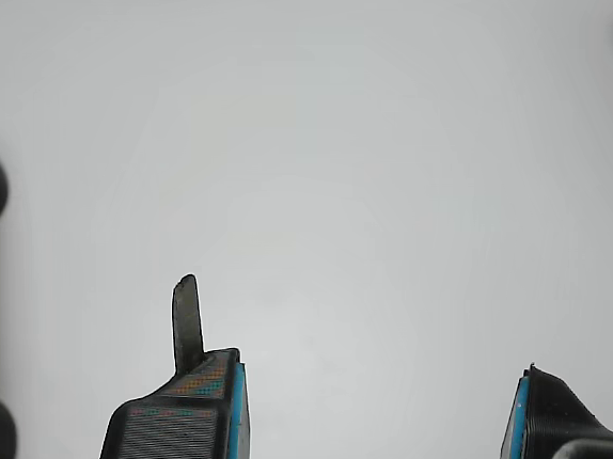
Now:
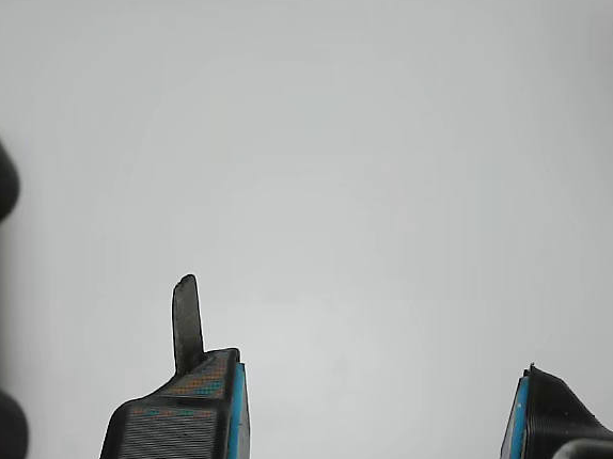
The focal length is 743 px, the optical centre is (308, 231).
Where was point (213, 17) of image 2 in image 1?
[201, 20]
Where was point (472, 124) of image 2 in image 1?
[461, 126]
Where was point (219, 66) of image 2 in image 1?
[207, 69]
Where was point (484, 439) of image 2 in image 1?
[473, 442]
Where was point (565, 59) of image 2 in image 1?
[555, 60]
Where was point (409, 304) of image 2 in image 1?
[397, 307]
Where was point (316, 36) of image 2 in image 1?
[304, 39]
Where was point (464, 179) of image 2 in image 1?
[452, 181]
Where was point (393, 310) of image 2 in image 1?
[381, 312]
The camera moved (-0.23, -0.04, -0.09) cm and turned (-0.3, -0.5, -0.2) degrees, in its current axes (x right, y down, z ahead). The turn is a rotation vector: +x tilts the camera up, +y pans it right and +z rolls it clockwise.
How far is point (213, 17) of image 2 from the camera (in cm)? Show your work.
Same point in image 1: (201, 20)
Lens distortion: too large to triangulate
Estimated depth ≈ 35.6 cm
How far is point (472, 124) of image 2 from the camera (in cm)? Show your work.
Same point in image 1: (461, 126)
Lens distortion: too large to triangulate
Estimated depth ≈ 33.1 cm
